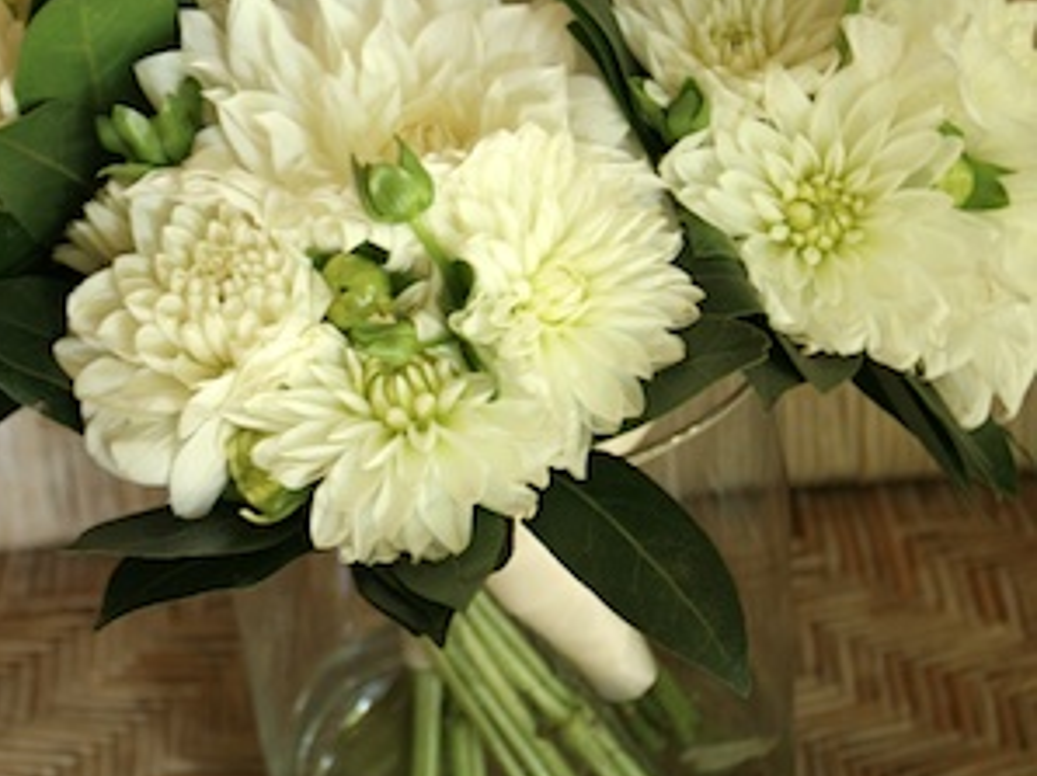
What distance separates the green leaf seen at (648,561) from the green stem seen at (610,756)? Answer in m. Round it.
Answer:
It comes to 0.15 m.
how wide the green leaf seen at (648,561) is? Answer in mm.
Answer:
Probably around 30 mm.
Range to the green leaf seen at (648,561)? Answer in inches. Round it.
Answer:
Somewhere near 36 in.
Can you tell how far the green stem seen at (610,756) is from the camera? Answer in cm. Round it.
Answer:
104 cm, roughly.
